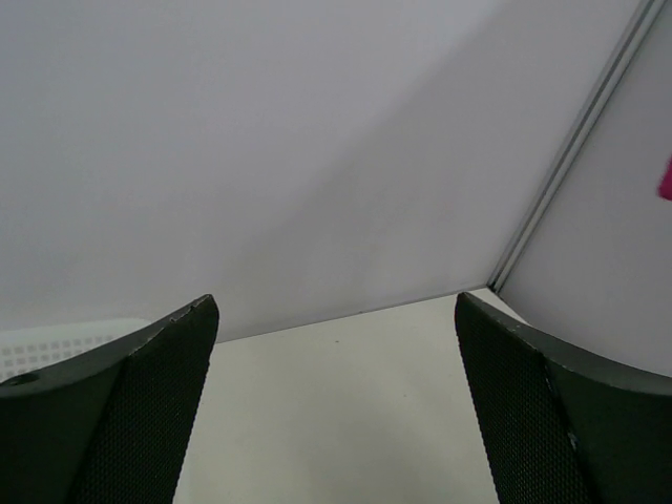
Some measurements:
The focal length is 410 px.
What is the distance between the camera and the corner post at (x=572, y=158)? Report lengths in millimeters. It's about 803 mm away.
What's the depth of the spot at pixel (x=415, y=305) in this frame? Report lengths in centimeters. It's 82.1 cm away.
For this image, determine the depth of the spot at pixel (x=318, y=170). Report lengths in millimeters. 539 mm, roughly.
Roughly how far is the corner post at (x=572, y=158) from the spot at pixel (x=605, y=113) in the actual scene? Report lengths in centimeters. Around 9.2 cm, point to point.
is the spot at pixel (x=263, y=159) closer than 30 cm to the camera no
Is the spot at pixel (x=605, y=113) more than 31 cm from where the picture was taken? yes
